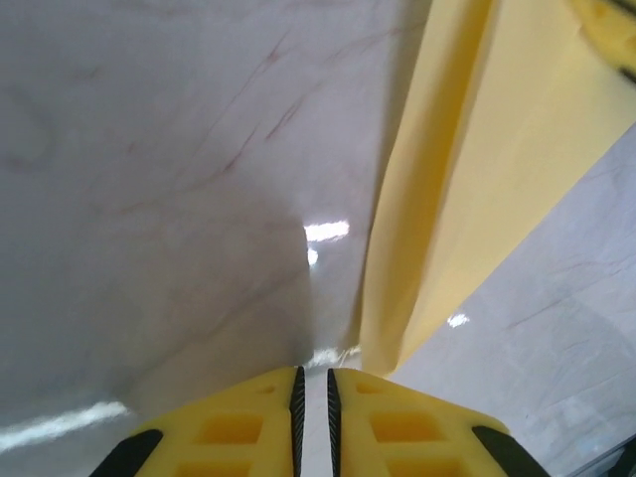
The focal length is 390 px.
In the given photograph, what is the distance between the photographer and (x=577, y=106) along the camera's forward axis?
96 millimetres

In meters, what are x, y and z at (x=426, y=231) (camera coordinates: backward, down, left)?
(-0.093, -0.002, -0.027)

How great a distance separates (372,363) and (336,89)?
71 millimetres

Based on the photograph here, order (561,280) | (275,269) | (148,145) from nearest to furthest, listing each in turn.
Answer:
(148,145)
(275,269)
(561,280)

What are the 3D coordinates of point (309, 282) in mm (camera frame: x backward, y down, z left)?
(-84, 9, 1)

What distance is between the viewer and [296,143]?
0.224 ft

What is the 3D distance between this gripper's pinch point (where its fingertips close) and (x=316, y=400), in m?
0.012

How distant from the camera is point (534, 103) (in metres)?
0.089

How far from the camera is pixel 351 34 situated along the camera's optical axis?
0.064 metres

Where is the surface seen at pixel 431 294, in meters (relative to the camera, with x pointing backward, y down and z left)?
(-0.104, 0.015, -0.032)

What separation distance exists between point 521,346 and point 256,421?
0.113 metres

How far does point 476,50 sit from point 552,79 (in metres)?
0.025

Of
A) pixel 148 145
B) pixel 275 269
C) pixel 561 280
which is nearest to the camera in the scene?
pixel 148 145

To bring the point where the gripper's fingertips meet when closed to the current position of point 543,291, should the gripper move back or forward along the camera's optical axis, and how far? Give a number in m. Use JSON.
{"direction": "forward", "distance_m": 0.038}

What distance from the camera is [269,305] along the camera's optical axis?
0.082 meters

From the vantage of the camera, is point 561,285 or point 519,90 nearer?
point 519,90

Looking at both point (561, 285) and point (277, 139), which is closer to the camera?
point (277, 139)

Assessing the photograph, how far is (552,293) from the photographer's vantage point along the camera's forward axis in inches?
5.31

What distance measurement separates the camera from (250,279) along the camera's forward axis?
0.252 feet

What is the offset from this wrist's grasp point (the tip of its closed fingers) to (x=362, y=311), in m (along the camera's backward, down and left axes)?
(-0.002, -0.018, -0.011)

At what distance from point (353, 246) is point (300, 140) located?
2.7cm

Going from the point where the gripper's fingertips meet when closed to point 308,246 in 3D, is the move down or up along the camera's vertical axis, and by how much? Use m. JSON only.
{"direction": "up", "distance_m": 0.034}

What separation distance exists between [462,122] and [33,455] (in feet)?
0.352

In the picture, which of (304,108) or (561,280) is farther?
(561,280)

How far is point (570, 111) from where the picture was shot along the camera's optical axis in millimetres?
96

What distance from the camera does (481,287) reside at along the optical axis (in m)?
0.114

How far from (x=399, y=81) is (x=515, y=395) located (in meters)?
0.145
